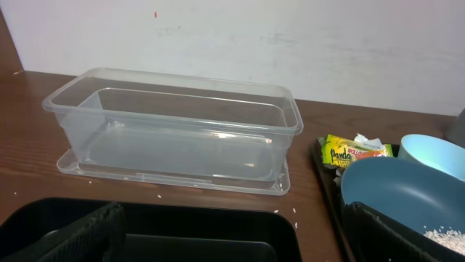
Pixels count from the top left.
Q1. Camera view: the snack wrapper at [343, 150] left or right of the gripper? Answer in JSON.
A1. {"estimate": "right"}

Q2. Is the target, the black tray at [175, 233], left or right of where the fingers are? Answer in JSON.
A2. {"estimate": "left"}

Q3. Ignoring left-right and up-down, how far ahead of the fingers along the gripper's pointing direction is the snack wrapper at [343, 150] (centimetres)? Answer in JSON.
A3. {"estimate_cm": 23.2}

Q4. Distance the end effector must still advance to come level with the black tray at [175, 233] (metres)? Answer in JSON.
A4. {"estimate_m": 0.110}

